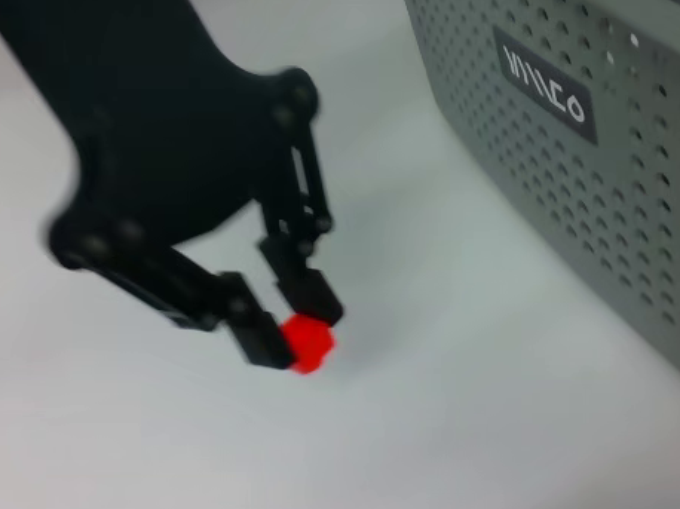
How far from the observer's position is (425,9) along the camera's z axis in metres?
0.375

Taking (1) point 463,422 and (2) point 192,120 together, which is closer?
(2) point 192,120

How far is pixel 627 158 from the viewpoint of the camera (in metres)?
0.259

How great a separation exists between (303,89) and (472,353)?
13.9 cm

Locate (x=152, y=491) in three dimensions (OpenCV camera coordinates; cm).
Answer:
(-7.4, 9.4, 35.8)

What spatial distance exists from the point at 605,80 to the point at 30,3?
0.150 m

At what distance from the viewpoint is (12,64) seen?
0.641 m

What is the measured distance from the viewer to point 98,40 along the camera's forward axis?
22.8 cm

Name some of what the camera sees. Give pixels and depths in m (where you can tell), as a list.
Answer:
- storage bin (628,158): 0.258 m
- table (79,469): 0.377 m
- small red block (306,342)

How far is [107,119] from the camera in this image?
0.235 metres

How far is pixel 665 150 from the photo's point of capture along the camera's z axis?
0.237m

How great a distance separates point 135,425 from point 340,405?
3.60 inches

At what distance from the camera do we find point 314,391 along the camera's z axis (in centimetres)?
36.6

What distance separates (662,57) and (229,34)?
40.8 cm

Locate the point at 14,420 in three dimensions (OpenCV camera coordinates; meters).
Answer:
(-0.146, 0.075, 0.408)

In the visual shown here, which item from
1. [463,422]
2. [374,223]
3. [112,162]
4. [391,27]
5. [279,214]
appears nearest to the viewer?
[112,162]

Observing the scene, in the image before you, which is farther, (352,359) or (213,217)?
(352,359)

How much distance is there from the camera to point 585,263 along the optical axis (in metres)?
0.339
